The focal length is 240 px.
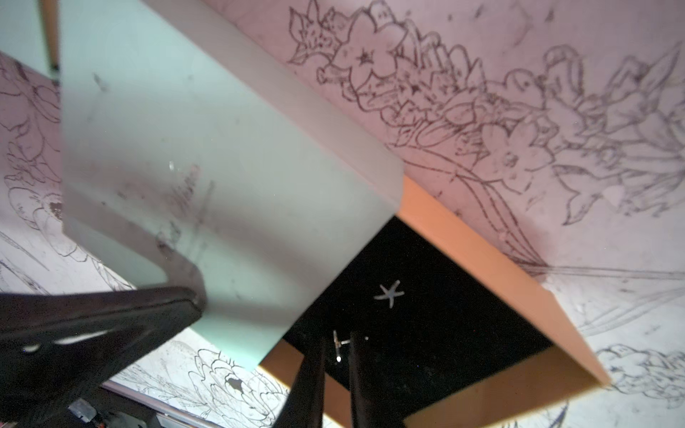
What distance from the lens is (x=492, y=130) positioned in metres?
0.074

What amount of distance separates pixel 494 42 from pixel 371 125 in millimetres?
39

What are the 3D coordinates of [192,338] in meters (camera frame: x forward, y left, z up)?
(0.170, 0.102, -0.085)

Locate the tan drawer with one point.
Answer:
(482, 259)

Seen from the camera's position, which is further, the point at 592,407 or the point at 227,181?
the point at 592,407

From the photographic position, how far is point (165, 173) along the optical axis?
0.068 metres

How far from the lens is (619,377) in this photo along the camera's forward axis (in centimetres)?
9.6

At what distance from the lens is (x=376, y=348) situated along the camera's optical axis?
0.309ft

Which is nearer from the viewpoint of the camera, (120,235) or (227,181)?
(227,181)

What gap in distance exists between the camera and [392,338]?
0.090 meters

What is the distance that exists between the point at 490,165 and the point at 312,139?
61 millimetres

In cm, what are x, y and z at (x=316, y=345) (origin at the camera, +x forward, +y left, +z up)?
(8.5, 0.7, -4.5)

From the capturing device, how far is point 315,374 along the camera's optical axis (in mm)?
72

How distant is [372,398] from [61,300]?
89mm

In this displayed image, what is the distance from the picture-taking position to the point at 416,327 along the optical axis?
8.5 centimetres

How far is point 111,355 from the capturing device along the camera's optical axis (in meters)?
0.083

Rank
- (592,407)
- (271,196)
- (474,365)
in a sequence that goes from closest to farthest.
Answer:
(271,196) < (474,365) < (592,407)

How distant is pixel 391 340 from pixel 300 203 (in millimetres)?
63
